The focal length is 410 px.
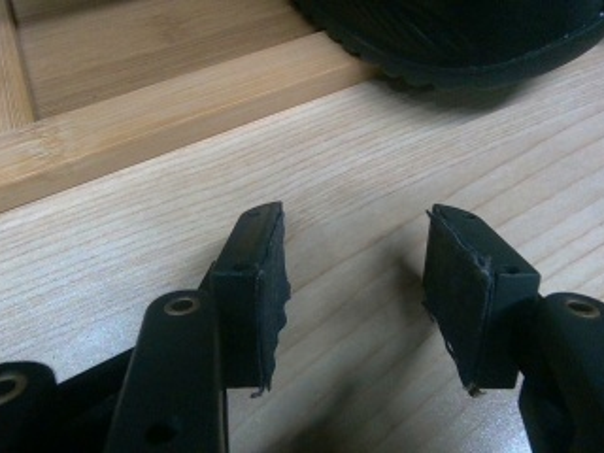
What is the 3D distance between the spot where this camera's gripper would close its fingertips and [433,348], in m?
0.032

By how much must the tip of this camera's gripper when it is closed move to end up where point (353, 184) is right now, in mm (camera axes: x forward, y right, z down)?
(13, 2, -21)

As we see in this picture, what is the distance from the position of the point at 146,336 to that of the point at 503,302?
0.190ft

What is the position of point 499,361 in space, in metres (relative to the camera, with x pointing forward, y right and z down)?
(0.071, 0.035, 0.024)

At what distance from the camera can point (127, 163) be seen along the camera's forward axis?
128 millimetres

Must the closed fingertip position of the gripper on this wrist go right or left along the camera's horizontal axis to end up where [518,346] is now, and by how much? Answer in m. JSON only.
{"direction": "right", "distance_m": 0.023}

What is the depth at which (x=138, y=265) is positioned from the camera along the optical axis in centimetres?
11.4

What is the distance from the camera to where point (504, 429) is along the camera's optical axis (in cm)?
9.2

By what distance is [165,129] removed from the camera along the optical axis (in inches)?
4.94

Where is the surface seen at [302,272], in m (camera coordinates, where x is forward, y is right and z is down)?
(0.112, 0.000, 0.013)

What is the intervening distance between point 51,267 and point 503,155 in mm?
139

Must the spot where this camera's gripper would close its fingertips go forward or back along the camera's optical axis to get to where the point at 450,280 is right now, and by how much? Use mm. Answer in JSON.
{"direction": "back", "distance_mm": 32}

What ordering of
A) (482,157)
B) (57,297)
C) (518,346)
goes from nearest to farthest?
1. (518,346)
2. (57,297)
3. (482,157)

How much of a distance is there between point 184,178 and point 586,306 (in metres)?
0.108

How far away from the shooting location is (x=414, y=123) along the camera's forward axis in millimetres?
138

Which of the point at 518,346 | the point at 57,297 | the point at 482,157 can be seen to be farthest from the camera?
the point at 482,157

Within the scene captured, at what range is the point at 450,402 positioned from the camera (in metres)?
0.095

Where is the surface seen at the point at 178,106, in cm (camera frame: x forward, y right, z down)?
(12.9, -3.8, -3.7)

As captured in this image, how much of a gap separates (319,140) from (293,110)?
0.053 ft

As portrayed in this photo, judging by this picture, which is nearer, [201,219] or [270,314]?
[270,314]

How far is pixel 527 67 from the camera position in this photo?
0.360 ft

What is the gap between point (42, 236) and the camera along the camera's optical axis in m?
0.119

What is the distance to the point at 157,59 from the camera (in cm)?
14.7

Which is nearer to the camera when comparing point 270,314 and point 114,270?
point 270,314

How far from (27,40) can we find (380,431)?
17.5 cm

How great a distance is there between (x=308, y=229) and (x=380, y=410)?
5.1 centimetres
